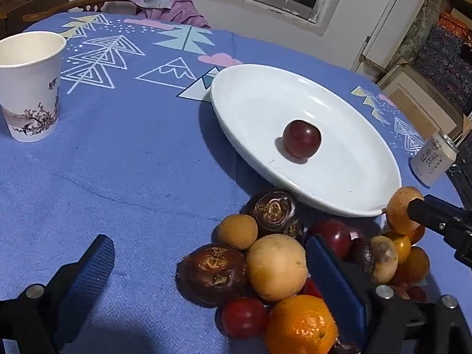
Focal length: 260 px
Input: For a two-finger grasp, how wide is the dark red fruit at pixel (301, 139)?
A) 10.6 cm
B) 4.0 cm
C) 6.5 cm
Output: B
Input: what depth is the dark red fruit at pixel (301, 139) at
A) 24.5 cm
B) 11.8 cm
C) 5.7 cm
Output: A
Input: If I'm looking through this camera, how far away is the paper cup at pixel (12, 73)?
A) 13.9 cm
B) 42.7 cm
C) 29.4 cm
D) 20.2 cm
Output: A
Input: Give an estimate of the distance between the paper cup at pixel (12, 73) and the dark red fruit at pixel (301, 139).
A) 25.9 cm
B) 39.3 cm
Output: A
